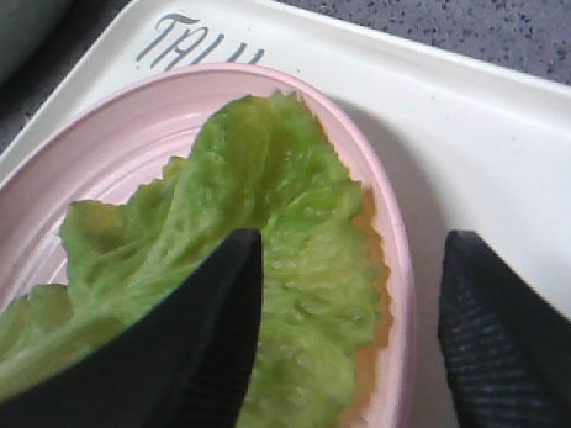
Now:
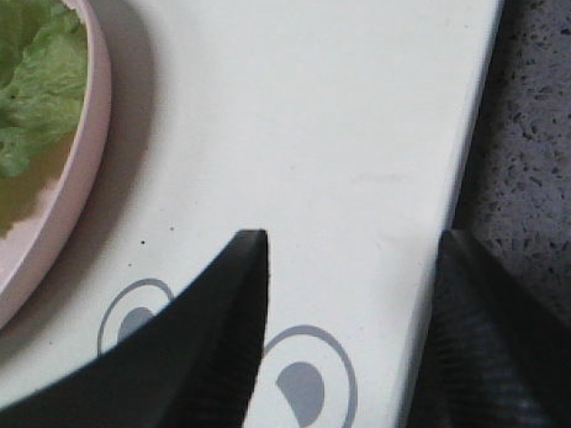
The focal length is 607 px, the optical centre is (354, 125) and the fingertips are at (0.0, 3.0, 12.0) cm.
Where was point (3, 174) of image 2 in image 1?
out of view
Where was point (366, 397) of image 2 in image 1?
out of view
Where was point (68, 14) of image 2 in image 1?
[349, 187]
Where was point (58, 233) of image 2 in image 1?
out of view
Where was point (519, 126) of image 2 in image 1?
out of view
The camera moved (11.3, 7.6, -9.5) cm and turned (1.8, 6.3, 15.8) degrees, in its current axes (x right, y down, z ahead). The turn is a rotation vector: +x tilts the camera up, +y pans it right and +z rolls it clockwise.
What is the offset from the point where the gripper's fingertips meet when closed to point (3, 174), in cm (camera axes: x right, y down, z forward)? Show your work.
Match in image 1: out of view, so can't triangulate
Depth by eye: about 24.6 cm
Right of the camera: about -14.1 cm
Down from the camera: about 1.9 cm
From the fingertips = (right, down, depth) - fingertips = (-14.1, 1.9, 24.6) - (0.0, 3.0, 12.0) = (-14.1, -1.1, 12.6) cm
If I closed now, would that point be between the fingertips? no
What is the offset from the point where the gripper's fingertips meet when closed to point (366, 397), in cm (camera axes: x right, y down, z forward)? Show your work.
Match in image 1: out of view, so can't triangulate
Depth by eye: about 14.2 cm
Right of the camera = (x - centre x) * depth / focal length = (366 - 354) * 14.2 / 607 = 0.3 cm
Down from the camera = (y - centre y) * depth / focal length = (397 - 125) * 14.2 / 607 = 6.4 cm
From the fingertips = (right, down, depth) - fingertips = (0.3, 6.4, 14.2) - (0.0, 3.0, 12.0) = (0.3, 3.4, 2.2) cm
If I closed now, would that point be between the fingertips? no
